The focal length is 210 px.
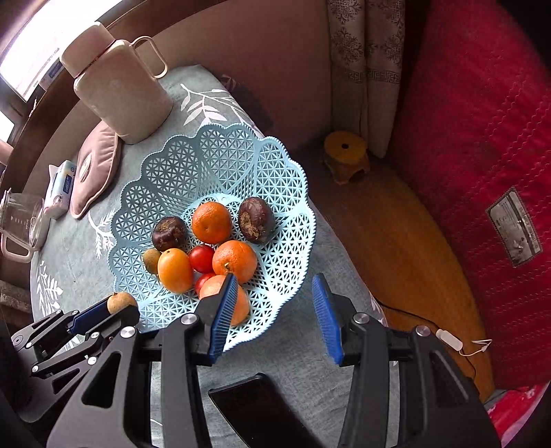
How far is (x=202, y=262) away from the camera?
0.187 meters

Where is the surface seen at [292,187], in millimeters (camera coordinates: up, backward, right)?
(32, -174, 17)

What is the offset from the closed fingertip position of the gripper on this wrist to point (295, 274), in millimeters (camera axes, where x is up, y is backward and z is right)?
(3, -19, 15)

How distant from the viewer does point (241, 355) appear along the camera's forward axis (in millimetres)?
171

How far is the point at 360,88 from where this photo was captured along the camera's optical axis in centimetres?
60.4

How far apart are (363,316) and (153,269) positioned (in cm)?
19.8

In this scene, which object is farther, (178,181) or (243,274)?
(178,181)

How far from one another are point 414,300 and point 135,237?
3.170 ft

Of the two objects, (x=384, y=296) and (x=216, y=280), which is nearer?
(x=216, y=280)

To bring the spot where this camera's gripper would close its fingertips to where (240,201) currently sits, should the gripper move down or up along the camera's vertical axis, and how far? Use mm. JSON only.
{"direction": "up", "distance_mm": 63}

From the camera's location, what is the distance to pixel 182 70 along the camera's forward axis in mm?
361

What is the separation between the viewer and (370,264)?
814mm

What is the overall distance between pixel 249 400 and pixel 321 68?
930 millimetres

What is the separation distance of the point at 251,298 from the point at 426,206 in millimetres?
982

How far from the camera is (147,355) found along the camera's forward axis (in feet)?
0.201

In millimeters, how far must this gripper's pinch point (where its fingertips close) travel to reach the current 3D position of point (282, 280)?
35

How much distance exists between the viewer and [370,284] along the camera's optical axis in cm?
78.8

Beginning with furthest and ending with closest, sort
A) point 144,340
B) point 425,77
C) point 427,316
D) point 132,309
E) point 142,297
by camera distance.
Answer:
point 427,316 > point 425,77 > point 142,297 > point 132,309 > point 144,340

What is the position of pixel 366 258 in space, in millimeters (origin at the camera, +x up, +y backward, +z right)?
(-135, -827, 395)

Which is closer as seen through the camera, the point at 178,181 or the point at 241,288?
the point at 241,288

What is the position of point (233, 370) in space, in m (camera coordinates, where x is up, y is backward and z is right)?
(-0.139, -0.169, -0.038)

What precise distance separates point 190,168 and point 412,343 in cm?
25.0

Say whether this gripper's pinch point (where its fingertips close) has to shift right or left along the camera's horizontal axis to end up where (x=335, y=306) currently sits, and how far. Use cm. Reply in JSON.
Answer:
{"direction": "right", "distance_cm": 2.7}

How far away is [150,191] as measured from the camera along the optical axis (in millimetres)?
217

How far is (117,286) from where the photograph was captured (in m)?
0.166

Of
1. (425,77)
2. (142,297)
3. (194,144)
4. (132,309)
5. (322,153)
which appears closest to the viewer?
(132,309)

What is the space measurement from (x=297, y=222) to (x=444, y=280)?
37.57 inches
